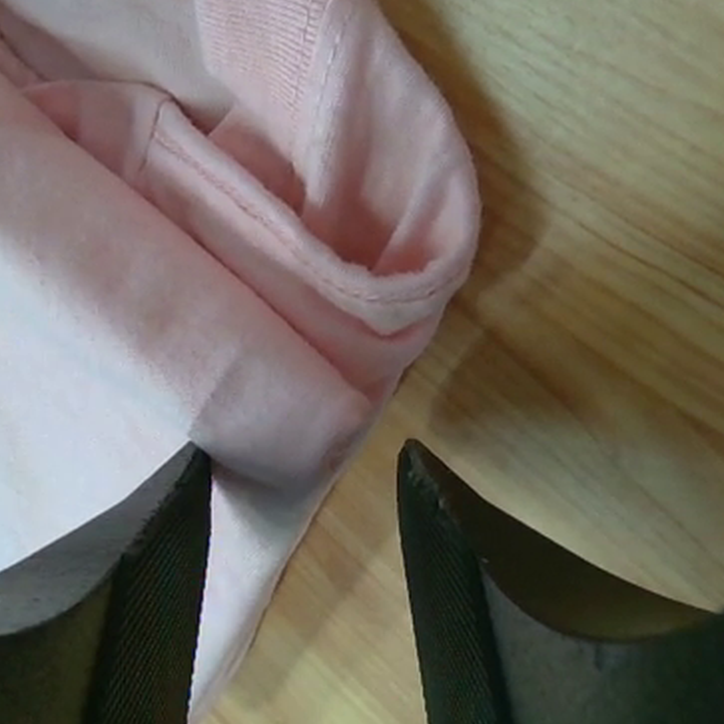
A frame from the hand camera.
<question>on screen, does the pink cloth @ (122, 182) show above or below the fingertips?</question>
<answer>above</answer>
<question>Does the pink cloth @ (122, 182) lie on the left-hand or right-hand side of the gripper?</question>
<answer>left</answer>
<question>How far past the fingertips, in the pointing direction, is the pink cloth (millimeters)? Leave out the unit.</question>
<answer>40</answer>
